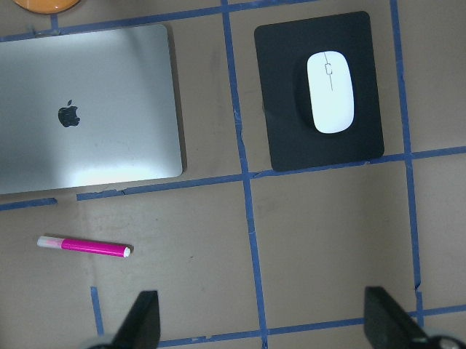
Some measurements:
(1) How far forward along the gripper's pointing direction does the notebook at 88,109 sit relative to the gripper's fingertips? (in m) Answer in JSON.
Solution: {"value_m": 0.339}
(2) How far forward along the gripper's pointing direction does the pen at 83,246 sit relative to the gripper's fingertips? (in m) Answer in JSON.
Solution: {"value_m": 0.329}
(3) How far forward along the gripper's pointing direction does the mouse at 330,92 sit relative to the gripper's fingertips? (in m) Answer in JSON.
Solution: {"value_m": 0.320}
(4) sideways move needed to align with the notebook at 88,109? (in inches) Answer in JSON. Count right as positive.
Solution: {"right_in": -8.8}
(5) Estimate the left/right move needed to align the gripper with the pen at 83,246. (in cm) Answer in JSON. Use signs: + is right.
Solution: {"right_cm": -23.5}
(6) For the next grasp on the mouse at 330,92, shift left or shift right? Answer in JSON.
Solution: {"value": "right"}
